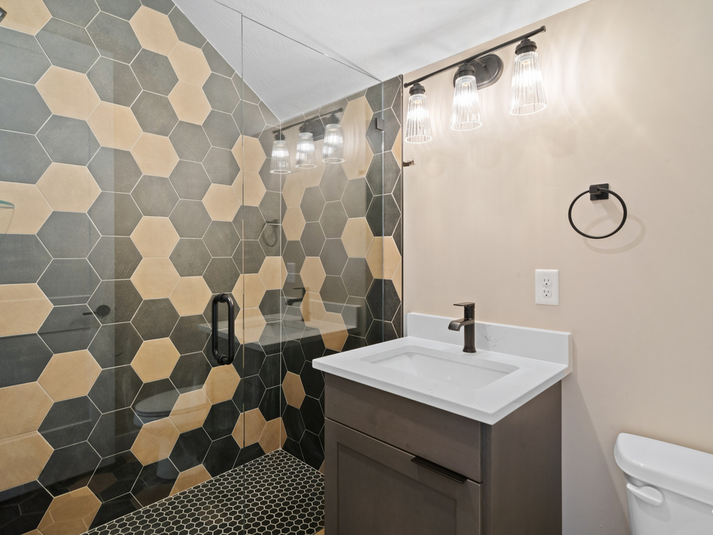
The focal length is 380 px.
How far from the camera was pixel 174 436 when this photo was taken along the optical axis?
143 cm

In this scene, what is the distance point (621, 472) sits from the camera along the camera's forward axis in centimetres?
131

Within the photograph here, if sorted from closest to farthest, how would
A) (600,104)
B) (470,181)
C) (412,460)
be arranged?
(412,460), (600,104), (470,181)

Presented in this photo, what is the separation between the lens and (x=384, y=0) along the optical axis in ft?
4.85

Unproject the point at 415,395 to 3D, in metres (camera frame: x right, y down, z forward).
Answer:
(0.17, 0.37, 1.11)

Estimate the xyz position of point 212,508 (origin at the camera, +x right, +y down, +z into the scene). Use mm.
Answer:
(-581, 970, 1527)

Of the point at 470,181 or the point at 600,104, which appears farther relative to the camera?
the point at 470,181

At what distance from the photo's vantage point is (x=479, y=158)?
1630 mm

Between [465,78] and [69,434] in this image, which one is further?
[465,78]

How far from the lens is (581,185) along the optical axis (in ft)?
4.52

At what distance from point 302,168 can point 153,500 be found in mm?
1398

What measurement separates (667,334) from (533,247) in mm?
489

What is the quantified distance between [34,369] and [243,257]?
737mm

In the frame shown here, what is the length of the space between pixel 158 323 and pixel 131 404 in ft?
0.96

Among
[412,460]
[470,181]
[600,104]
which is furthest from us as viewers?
[470,181]

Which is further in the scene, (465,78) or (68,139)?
(465,78)

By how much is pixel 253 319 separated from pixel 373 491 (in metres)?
0.76

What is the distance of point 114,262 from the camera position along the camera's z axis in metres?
1.27

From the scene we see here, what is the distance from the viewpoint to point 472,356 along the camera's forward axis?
1.53 metres

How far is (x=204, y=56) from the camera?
141cm

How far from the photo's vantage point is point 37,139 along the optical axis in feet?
3.66

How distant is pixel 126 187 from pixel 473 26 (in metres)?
1.46

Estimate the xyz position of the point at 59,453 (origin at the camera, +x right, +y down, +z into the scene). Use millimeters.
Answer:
(-948, 592, 1198)
